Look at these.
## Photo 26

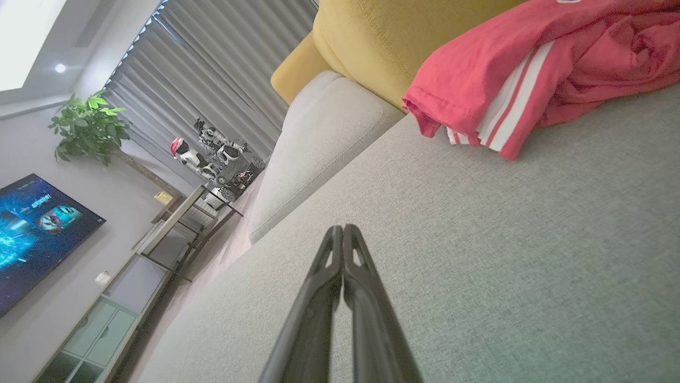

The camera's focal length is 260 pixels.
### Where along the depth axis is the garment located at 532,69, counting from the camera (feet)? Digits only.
0.6

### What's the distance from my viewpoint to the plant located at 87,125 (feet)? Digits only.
8.9

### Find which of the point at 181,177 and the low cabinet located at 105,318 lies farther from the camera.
point at 181,177

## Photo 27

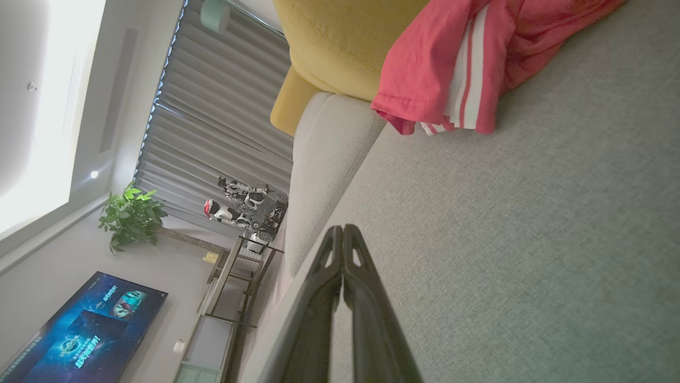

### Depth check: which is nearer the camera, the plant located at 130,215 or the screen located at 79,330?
screen

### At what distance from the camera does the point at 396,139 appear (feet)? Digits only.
1.2

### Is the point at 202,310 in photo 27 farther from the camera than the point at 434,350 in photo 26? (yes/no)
Yes.

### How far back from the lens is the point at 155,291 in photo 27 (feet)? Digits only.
8.9

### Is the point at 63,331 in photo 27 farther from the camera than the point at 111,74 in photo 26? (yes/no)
No.

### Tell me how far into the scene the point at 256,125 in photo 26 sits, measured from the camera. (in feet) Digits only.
12.3

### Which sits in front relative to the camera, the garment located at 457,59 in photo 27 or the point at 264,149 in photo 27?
garment located at 457,59 in photo 27

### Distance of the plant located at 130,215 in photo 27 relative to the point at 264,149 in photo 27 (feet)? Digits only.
6.1

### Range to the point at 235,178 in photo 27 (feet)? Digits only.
12.9

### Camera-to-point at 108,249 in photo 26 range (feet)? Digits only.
7.9

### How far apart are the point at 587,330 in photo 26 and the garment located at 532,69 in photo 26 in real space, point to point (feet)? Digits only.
0.6

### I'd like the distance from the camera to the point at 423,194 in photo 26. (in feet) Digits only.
0.8

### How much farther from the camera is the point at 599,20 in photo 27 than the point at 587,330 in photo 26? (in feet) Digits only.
0.1

